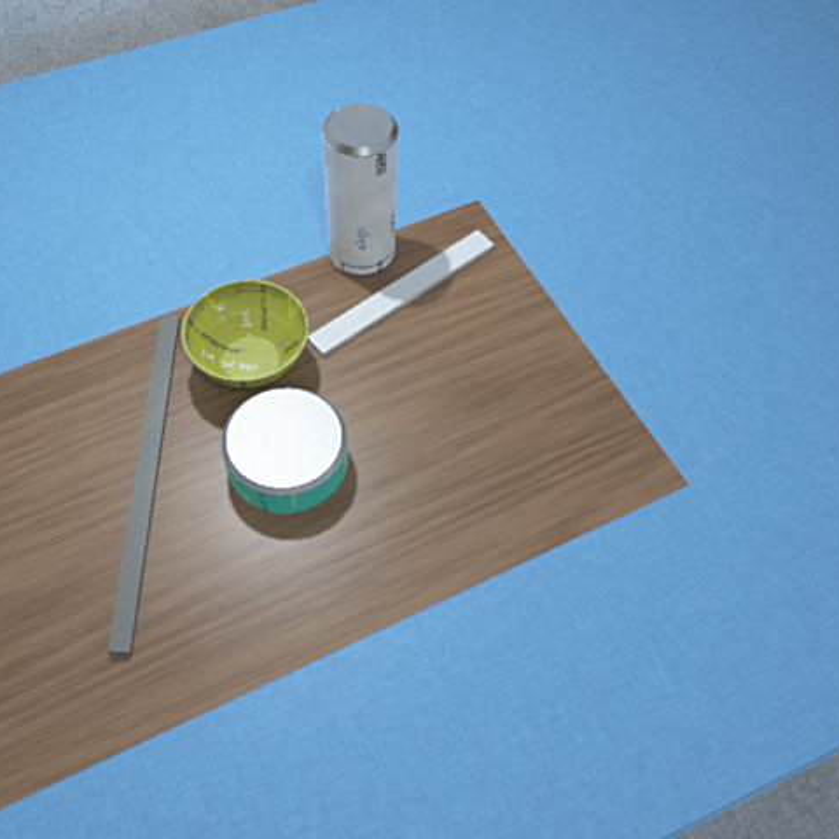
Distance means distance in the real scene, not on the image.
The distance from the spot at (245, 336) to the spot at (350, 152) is 6.3 in.
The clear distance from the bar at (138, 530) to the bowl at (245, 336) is 1.0 in.
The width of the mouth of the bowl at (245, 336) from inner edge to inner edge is 3.4 in.
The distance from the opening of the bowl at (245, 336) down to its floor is 1.5 in.
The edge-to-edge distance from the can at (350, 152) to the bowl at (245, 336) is 2.5 in.
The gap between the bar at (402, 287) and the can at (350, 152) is 0.6 in.
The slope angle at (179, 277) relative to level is 0 deg.
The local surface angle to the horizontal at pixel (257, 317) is 52 deg.
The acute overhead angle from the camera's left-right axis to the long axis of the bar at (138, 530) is 89 deg.
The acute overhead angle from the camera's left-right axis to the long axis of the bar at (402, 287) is 40 deg.
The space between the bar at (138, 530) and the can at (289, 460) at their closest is 1.9 in.
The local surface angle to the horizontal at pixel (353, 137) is 1 deg.
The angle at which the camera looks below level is 58 deg.
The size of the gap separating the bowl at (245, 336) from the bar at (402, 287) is 0.7 in.
